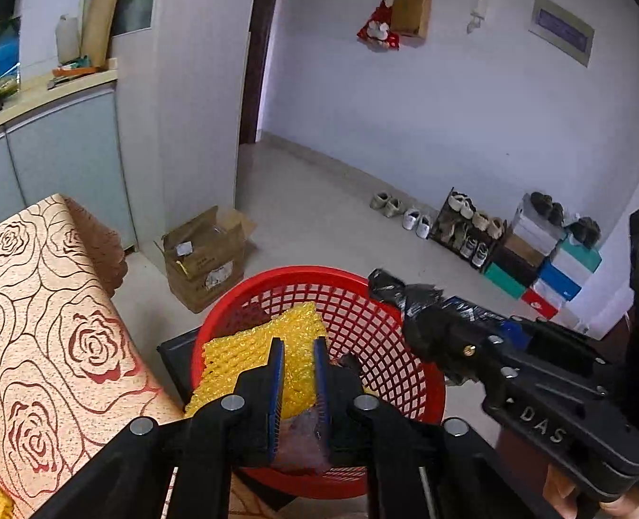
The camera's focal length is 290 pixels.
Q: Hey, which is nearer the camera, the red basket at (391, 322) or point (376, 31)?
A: the red basket at (391, 322)
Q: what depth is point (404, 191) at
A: roughly 1856 mm
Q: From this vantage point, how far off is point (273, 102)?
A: roughly 2023 mm
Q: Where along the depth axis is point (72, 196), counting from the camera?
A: roughly 695 mm
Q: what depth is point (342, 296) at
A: roughly 297 mm
